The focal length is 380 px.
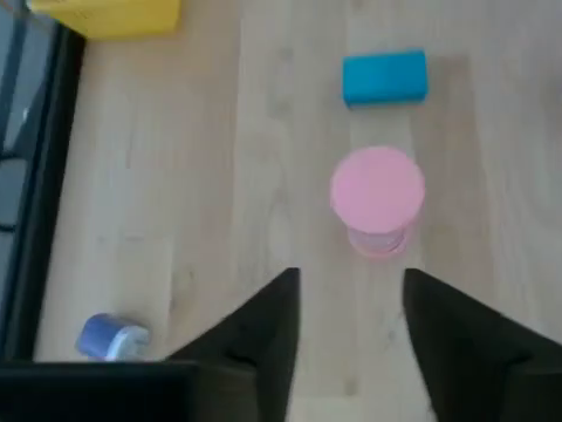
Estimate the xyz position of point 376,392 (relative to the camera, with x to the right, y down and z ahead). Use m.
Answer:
(0.062, 0.118, 0.241)

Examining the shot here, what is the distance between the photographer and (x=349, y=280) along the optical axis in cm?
26.2

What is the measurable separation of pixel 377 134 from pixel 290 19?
13.2 centimetres

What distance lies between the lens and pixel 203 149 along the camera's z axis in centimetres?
31.8

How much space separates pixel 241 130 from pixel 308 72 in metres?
0.073

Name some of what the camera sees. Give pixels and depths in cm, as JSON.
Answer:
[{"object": "pink hourglass", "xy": [377, 199], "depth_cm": 17.7}]

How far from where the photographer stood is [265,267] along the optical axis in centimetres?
28.1

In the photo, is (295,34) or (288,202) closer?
(288,202)

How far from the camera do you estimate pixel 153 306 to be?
29.6 centimetres

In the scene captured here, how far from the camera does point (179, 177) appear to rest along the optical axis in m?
0.318

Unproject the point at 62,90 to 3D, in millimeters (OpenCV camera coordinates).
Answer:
(-194, -107, 356)

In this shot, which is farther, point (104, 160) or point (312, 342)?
point (104, 160)

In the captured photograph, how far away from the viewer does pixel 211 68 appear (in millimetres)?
335

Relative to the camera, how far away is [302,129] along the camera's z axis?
29.9 cm

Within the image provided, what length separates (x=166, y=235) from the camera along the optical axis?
0.308 m

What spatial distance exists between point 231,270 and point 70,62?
0.249m

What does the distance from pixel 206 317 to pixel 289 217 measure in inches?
3.75

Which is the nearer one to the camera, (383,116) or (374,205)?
(374,205)
